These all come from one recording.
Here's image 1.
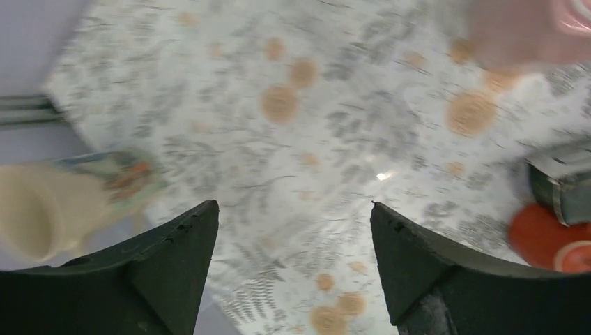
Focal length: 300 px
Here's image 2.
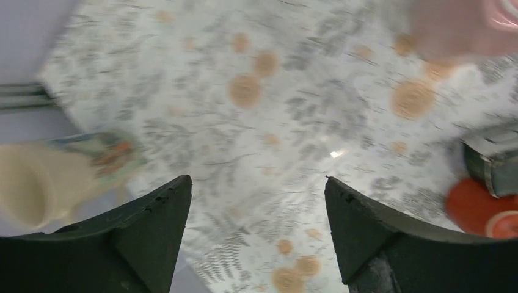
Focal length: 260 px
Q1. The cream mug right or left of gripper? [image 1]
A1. Left

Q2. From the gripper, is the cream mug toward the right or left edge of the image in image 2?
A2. Left

